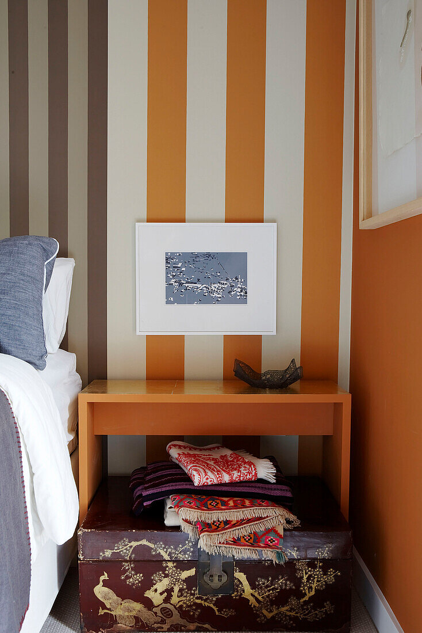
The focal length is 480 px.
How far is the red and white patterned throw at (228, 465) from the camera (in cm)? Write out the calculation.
Endpoints: (170, 459), (275, 469)
Physical size ≈ 37.2 cm
Apparent size = √((275 − 170)² + (469 − 459)²) = 105 px
Depth = focal length × physical size / apparent size = 480 × 37.2 / 105 = 170.1 cm
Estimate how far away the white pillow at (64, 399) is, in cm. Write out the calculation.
Endpoints: (46, 359), (76, 441)
Physical size ≈ 32.4 cm
Apparent size = √((76 − 46)² + (441 − 359)²) = 87 px
Depth = focal length × physical size / apparent size = 480 × 32.4 / 87 = 178.8 cm
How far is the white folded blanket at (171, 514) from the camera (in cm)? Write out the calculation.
Endpoints: (166, 498), (174, 526)
Physical size ≈ 9.7 cm
Apparent size = √((174 − 166)² + (526 − 498)²) = 29 px
Depth = focal length × physical size / apparent size = 480 × 9.7 / 29 = 160.6 cm
